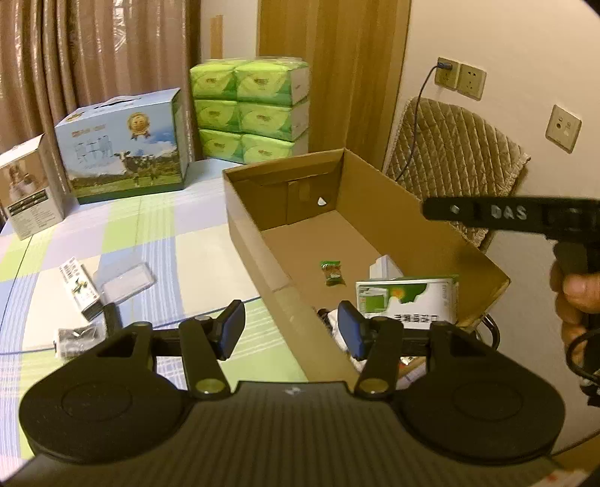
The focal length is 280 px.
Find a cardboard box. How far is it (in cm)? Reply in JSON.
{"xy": [379, 209], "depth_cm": 42.2}
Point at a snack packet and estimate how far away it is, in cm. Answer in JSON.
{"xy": [332, 273], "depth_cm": 40.2}
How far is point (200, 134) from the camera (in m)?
0.653
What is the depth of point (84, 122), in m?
0.406
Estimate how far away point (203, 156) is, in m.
0.703
